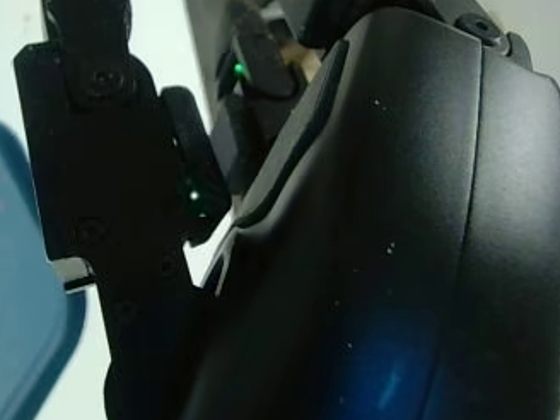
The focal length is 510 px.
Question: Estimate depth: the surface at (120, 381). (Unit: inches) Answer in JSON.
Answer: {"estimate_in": 2.7}

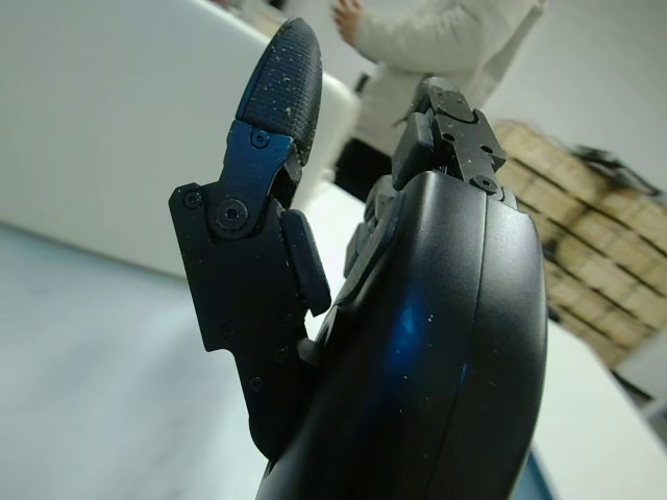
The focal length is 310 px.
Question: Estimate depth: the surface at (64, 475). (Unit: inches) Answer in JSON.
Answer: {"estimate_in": 6.0}

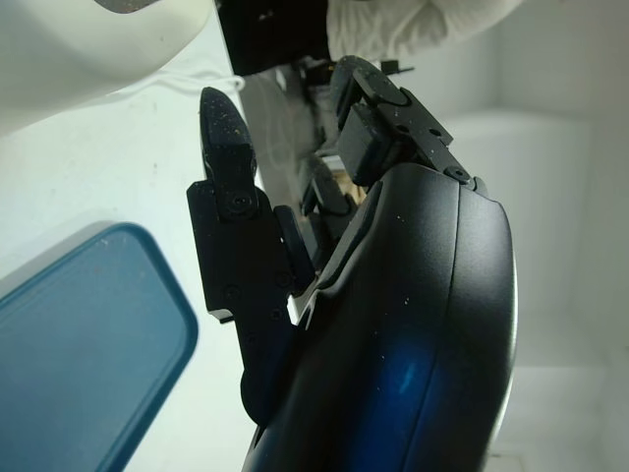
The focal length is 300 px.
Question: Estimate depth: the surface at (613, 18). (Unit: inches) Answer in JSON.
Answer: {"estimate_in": 79.0}

